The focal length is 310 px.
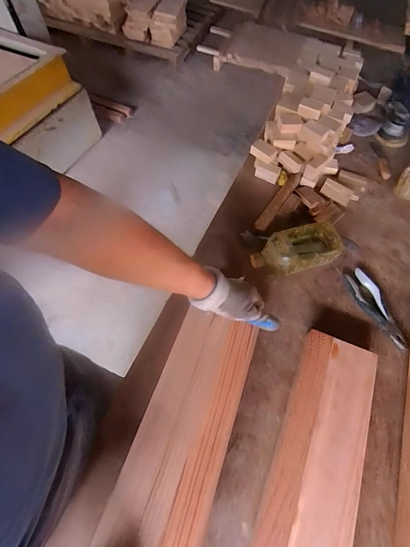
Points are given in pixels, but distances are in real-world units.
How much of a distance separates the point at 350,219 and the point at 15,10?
187.0 cm

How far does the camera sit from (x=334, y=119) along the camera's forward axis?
77.8cm

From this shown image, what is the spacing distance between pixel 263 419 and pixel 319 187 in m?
0.602

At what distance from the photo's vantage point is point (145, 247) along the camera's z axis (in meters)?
0.412

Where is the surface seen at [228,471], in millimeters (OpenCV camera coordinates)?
(46, 321, 535)

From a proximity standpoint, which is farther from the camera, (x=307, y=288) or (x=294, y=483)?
(x=307, y=288)

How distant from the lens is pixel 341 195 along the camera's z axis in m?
0.774

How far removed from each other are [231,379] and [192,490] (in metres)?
0.157

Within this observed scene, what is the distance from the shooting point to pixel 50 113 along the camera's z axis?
162.3cm

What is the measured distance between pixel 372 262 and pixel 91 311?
117.2cm

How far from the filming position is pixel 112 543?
46.4cm

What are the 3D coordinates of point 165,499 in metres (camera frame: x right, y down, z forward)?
(-0.047, 0.309, 0.469)

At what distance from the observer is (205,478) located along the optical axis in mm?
473

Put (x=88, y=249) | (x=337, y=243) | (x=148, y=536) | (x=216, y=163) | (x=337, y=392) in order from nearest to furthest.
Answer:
(x=88, y=249) < (x=148, y=536) < (x=337, y=392) < (x=337, y=243) < (x=216, y=163)

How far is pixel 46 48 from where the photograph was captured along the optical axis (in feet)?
4.871

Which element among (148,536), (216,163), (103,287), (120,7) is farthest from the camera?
(120,7)

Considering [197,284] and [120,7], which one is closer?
[197,284]

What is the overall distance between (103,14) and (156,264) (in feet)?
8.719

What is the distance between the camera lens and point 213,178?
1.896m

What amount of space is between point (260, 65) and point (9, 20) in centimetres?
143.0

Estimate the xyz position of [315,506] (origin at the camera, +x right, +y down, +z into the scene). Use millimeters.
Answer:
(173, 350, 476)

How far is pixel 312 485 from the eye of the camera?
0.492m

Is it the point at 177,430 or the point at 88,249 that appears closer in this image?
the point at 88,249
